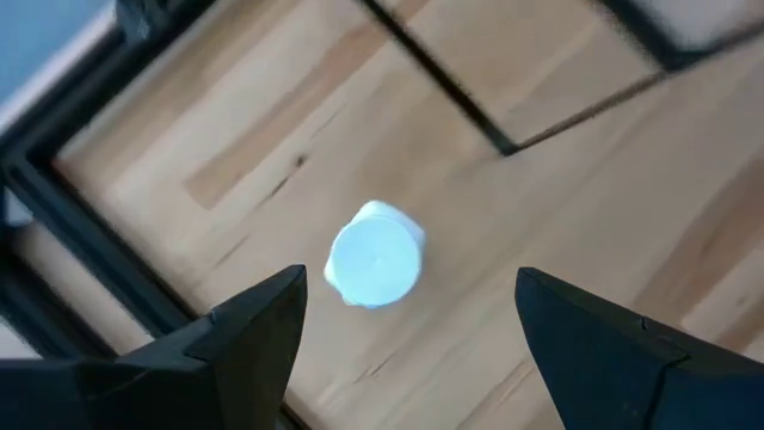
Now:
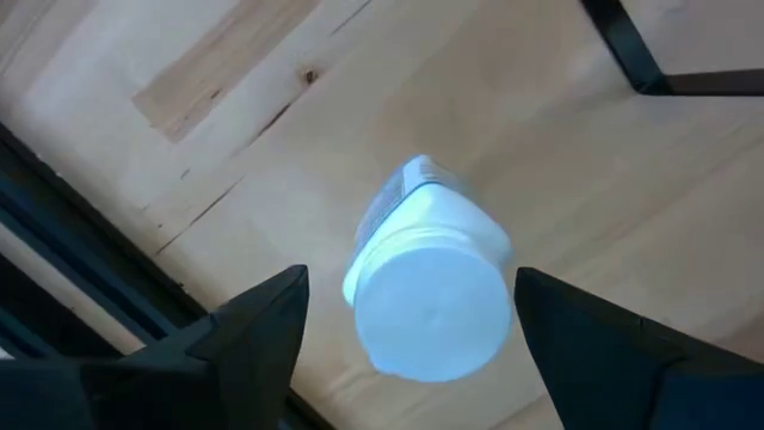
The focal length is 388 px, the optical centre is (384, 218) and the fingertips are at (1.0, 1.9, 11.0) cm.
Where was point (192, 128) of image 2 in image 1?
[221, 199]
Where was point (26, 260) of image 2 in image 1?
[96, 298]
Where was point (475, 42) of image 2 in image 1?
[401, 137]
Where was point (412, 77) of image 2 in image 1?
[364, 158]
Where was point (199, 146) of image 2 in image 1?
[225, 210]
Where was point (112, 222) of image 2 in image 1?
[159, 270]
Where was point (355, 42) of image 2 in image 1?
[327, 140]
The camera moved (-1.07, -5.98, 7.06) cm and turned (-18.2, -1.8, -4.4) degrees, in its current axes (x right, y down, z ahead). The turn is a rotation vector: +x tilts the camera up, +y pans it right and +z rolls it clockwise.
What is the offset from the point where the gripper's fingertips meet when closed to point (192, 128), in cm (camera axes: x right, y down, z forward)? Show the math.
Same point in image 1: (221, 199)
Lens distortion: small
Corrected for the turn = (221, 199) rotated by (18.2, 1.8, 4.4) degrees = (231, 57)
Parallax in y = 57 - 128 = -71 px
Pixels from centre = 57 - 218 = -161 px
Depth = (focal length × move down - pixels from centre × move ahead) / parallax = (388 × (-5.98) - (-161) × 7.06) / (-71) = (-2320.24 - (-1136.66)) / (-71) = -1183.58 / (-71) = 16.7 cm
Right of the camera = (x - centre x) × depth / focal length = (192 - 384) × 16.7 / 388 = -8.3 cm
Down from the camera = (y - centre y) × depth / focal length = (128 - 218) × 16.7 / 388 = -3.9 cm
Offset = (right, down, depth) - fingertips = (-8.3, -3.9, 16.7) - (1.0, 1.9, 11.0) = (-9.3, -5.8, 5.7) cm
Between the fingers? no
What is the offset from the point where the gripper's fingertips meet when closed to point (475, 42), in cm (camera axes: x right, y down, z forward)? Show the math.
Same point in image 1: (401, 137)
Lens distortion: small
Corrected for the turn = (401, 137) rotated by (18.2, 1.8, 4.4) degrees = (429, -4)
Parallax in x = 429 - 475 = -46 px
Pixels from centre = 429 - 384 = 45 px
Depth = (focal length × move right - pixels from centre × move ahead) / parallax = (388 × (-1.07) - 45 × 7.06) / (-46) = (-415.16 - 317.7) / (-46) = -732.86 / (-46) = 15.9 cm
Right of the camera = (x - centre x) × depth / focal length = (475 - 384) × 15.9 / 388 = 3.7 cm
Down from the camera = (y - centre y) × depth / focal length = (42 - 218) × 15.9 / 388 = -7.2 cm
Offset = (right, down, depth) - fingertips = (3.7, -7.2, 15.9) - (1.0, 1.9, 11.0) = (2.7, -9.1, 4.9) cm
Between the fingers? no
